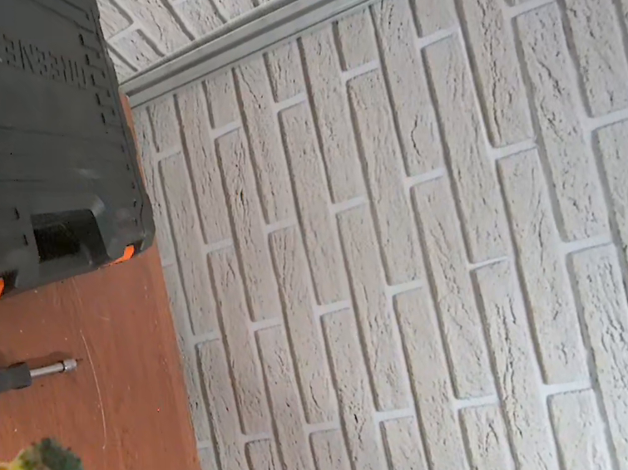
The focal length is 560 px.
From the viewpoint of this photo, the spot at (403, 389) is 755 millimetres away.
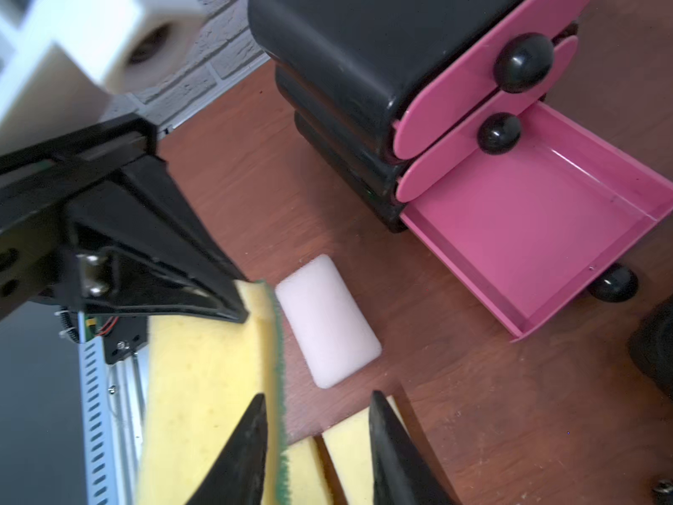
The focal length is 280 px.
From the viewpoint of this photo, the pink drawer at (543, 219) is 290 millimetres away.
